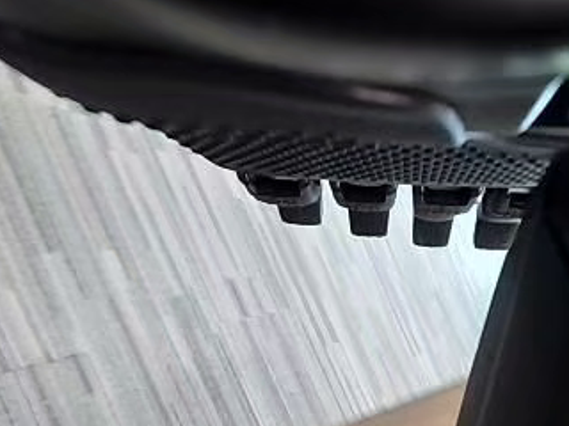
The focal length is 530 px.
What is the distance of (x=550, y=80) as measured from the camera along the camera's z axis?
45 mm

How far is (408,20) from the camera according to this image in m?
0.045

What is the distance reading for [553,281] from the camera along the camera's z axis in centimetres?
4.4

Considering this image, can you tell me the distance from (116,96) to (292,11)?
2.5cm

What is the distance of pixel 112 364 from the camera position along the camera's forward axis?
3.192 feet

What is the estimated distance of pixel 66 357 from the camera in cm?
91.9

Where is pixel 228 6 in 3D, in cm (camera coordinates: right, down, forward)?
(-0.4, -1.8, 5.3)

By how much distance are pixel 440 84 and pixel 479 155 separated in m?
0.019

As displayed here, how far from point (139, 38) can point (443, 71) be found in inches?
1.18

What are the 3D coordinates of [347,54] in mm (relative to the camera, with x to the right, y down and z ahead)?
(6, -13, 48)

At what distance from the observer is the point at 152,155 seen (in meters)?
1.337

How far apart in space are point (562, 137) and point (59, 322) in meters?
0.993

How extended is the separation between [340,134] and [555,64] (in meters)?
0.022

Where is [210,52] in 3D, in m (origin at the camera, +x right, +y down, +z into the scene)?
(-0.006, -0.015, 0.055)

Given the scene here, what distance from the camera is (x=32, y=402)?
0.844 m

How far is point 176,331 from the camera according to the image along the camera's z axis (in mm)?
1111

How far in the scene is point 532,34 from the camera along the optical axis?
42mm
